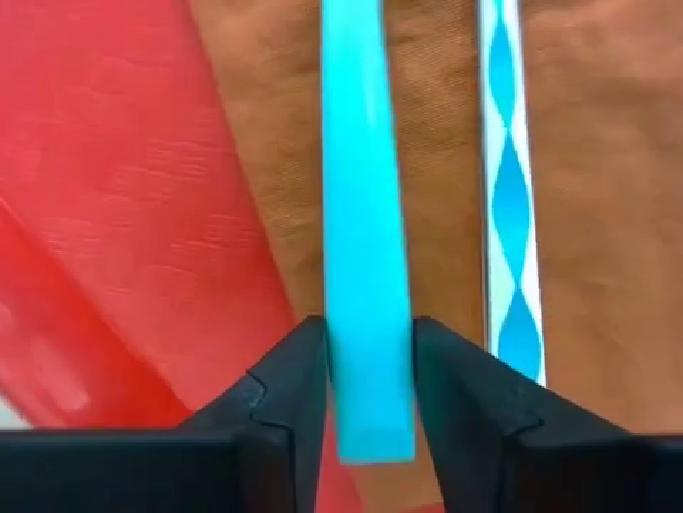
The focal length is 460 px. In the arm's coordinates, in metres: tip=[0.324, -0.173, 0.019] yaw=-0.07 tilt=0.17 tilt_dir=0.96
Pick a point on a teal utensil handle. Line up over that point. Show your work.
Teal utensil handle: pixel (366, 275)
Where the gripper would land: (376, 341)
Offset right in the image ≈ -0.003 m
Offset up in the image ≈ 0.018 m
Image right, in the arm's axes = (cos(yaw), sin(yaw)) = (cos(-0.07), sin(-0.07)) = (0.998, -0.070)
Image up, in the arm's axes = (-sin(yaw), cos(yaw)) = (0.070, 0.998)
Move = offset right × image right + offset up × image up = -0.003 × (0.998, -0.070) + 0.018 × (0.070, 0.998) = (-0.002, 0.018) m
New position = tip + move = (0.324, -0.173) + (-0.002, 0.018) = (0.322, -0.155) m
Length of the move = √((-0.002)² + 0.018²) = 0.018 m
Already lined up (within 0.02 m)? 0.018 < 0.02, so yes
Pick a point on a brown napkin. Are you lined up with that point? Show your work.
Brown napkin: pixel (641, 63)
Where the gripper would land: (376, 341)
Offset right in the image ≈ 0.058 m
Offset up in the image ≈ 0.063 m
Image right, in the arm's axes = (cos(yaw), sin(yaw)) = (cos(-0.07), sin(-0.07)) = (0.998, -0.070)
Image up, in the arm's axes = (-sin(yaw), cos(yaw)) = (0.070, 0.998)
Move = offset right × image right + offset up × image up = 0.058 × (0.998, -0.070) + 0.063 × (0.070, 0.998) = (0.062, 0.059) m
New position = tip + move = (0.324, -0.173) + (0.062, 0.059) = (0.386, -0.114) m
Length of the move = √(0.062² + 0.059²) = 0.086 m
Lined up (within 0.02 m)? 0.086 ≥ 0.02, so no
